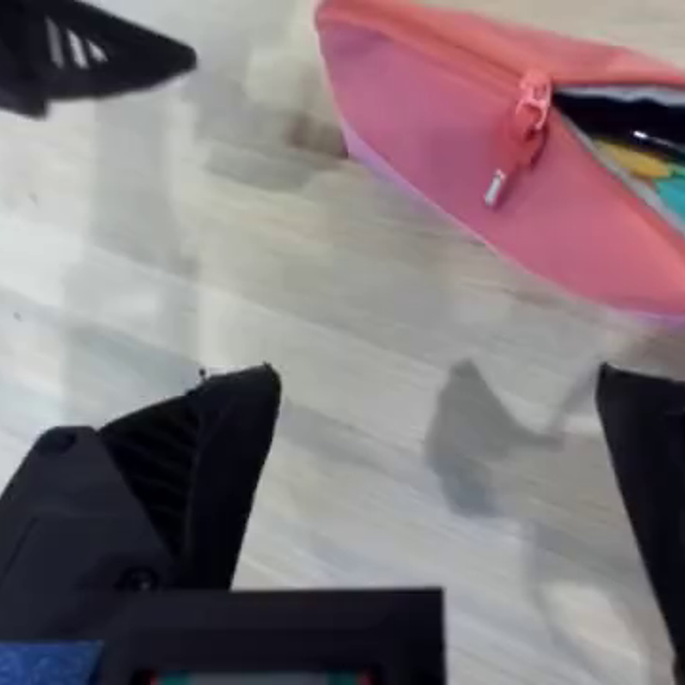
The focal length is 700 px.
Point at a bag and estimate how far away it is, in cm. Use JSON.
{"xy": [628, 181], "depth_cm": 25.6}
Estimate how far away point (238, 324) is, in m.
0.403
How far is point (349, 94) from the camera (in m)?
0.328
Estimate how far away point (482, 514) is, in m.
0.353
